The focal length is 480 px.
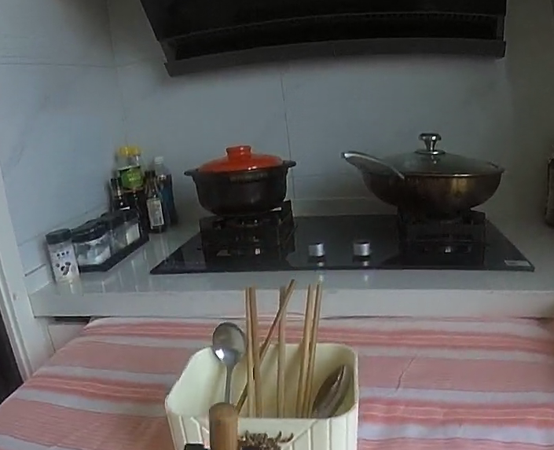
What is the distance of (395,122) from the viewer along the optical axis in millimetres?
1272

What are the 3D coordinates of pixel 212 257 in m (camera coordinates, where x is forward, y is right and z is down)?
(1.011, -0.135, 0.069)

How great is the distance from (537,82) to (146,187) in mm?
1133

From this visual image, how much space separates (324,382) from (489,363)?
302 mm

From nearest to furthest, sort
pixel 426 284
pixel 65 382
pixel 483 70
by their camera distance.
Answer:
pixel 65 382 → pixel 426 284 → pixel 483 70

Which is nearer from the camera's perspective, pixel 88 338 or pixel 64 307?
pixel 88 338

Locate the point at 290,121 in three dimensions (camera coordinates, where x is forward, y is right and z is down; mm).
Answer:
(1323, 41, -289)

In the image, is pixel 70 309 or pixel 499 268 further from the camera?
pixel 70 309

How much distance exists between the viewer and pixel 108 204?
1.276 meters

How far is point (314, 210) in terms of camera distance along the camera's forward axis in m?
1.359

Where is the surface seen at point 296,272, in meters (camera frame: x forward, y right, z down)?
(0.894, 0.036, 0.087)

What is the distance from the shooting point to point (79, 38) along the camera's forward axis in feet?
3.838

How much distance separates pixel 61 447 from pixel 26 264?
53.0 centimetres

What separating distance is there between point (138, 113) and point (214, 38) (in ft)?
1.138

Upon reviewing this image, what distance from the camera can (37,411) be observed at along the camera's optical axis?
0.574 meters

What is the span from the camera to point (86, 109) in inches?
47.16

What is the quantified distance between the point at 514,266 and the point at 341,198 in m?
0.596

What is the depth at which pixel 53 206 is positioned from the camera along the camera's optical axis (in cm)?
103.5

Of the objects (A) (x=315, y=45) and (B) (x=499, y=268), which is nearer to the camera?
(B) (x=499, y=268)

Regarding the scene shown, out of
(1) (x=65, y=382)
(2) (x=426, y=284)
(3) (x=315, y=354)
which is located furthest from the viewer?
(2) (x=426, y=284)

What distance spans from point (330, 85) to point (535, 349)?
87.9cm

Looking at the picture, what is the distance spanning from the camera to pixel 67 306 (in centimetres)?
90.4

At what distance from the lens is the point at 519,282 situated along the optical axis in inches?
30.17
